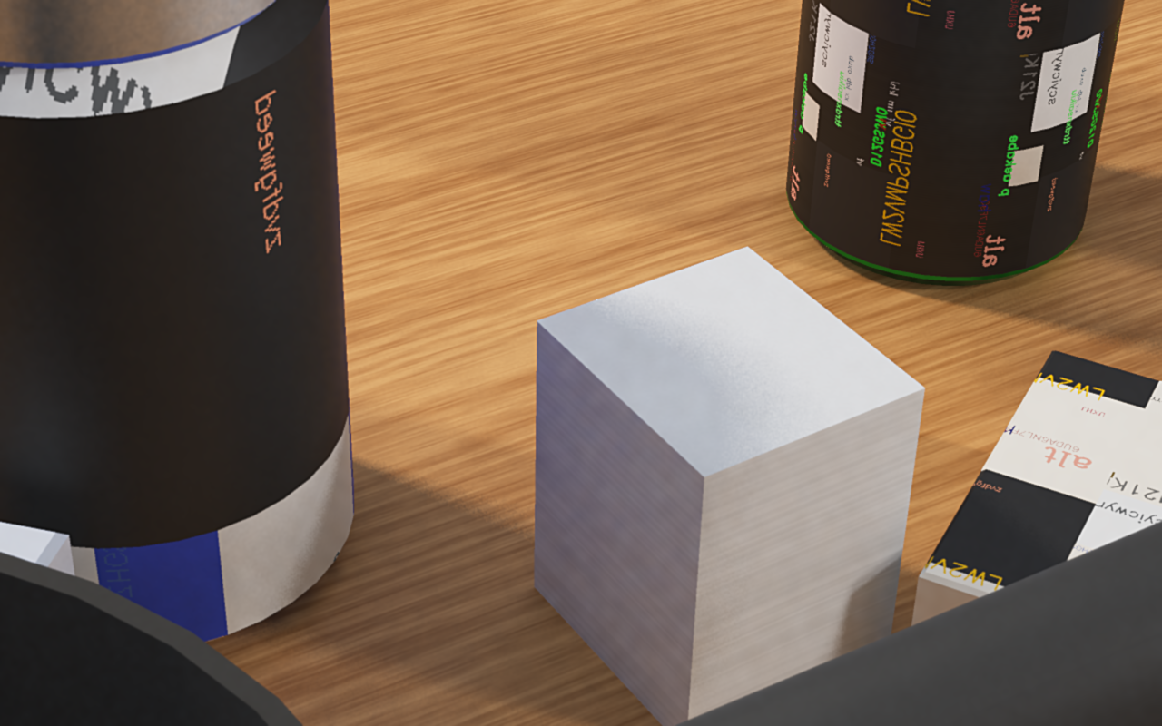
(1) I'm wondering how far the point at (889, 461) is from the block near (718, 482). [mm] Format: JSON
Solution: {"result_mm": 36}
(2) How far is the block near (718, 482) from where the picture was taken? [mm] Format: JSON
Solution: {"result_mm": 339}
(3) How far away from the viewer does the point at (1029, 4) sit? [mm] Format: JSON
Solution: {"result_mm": 439}
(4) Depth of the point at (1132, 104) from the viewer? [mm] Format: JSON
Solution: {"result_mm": 546}
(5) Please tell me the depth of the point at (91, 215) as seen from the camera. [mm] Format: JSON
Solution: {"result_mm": 328}
